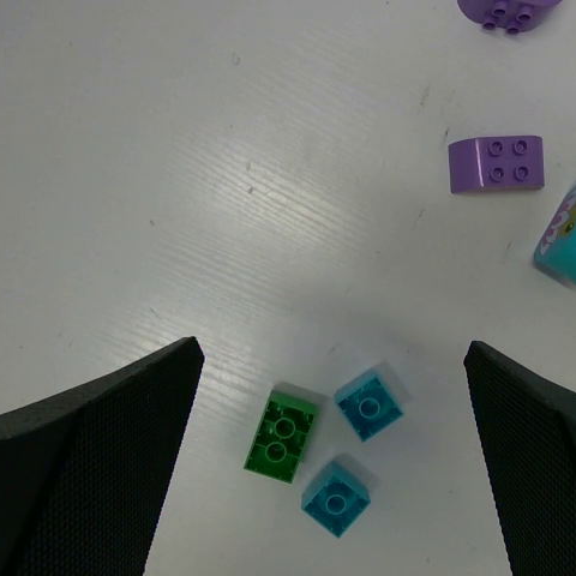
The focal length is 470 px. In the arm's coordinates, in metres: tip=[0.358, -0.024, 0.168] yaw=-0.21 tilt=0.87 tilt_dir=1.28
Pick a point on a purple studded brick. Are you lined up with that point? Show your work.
Purple studded brick: pixel (515, 17)
Where the gripper would land, going straight down: (320, 313)
Gap right in the image ≈ 0.119 m
Gap up in the image ≈ 0.185 m
Image right, in the arm's axes = (cos(yaw), sin(yaw)) = (cos(-0.21), sin(-0.21)) = (0.978, -0.208)
Image up, in the arm's axes = (-sin(yaw), cos(yaw)) = (0.208, 0.978)
Move = gap right × image right + gap up × image up = 0.119 × (0.978, -0.208) + 0.185 × (0.208, 0.978) = (0.155, 0.156) m
New position = tip + move = (0.358, -0.024) + (0.155, 0.156) = (0.513, 0.132) m
Length of the move = √(0.155² + 0.156²) = 0.220 m
Lined up (within 0.02 m)? 0.220 ≥ 0.02, so no
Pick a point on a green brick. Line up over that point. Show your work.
Green brick: pixel (288, 417)
Where the gripper would land, going straight down: (320, 313)
Gap right in the image ≈ -0.019 m
Gap up in the image ≈ -0.062 m
Image right, in the arm's axes = (cos(yaw), sin(yaw)) = (cos(-0.21), sin(-0.21)) = (0.978, -0.208)
Image up, in the arm's axes = (-sin(yaw), cos(yaw)) = (0.208, 0.978)
Move = gap right × image right + gap up × image up = -0.019 × (0.978, -0.208) + (-0.062) × (0.208, 0.978) = (-0.031, -0.057) m
New position = tip + move = (0.358, -0.024) + (-0.031, -0.057) = (0.327, -0.081) m
Length of the move = √((-0.031)² + (-0.057)²) = 0.065 m
Lined up before the move (within 0.02 m)? 0.065 ≥ 0.02, so no
